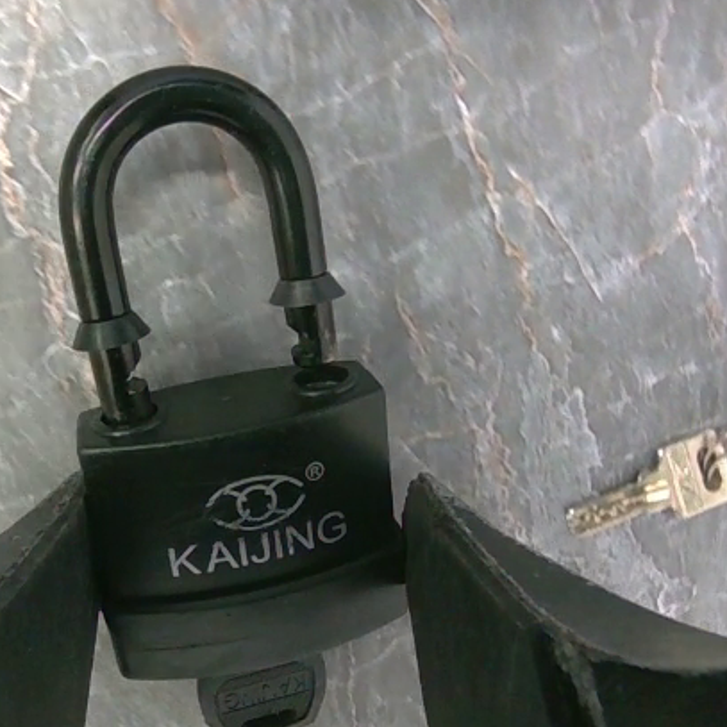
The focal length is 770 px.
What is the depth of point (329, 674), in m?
0.177
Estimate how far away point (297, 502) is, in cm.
13.0
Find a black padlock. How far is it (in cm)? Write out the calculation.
Location: (234, 461)
Opposite edges: (187, 67), (261, 668)
Apparent size = √((261 - 187)² + (668 - 67)²) = 606 px
Actual size ≈ 10.1 cm
Distance = focal length · actual size / apparent size = 770 · 10.1 / 606 = 12.8 cm
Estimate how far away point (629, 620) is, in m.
0.080
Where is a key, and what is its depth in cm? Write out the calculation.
Location: (683, 488)
Opposite edges: (568, 526), (725, 462)
Apparent size = √((725 - 568)² + (526 - 462)²) = 170 px
Actual size ≈ 3.9 cm
Distance = focal length · actual size / apparent size = 770 · 3.9 / 170 = 17.7 cm
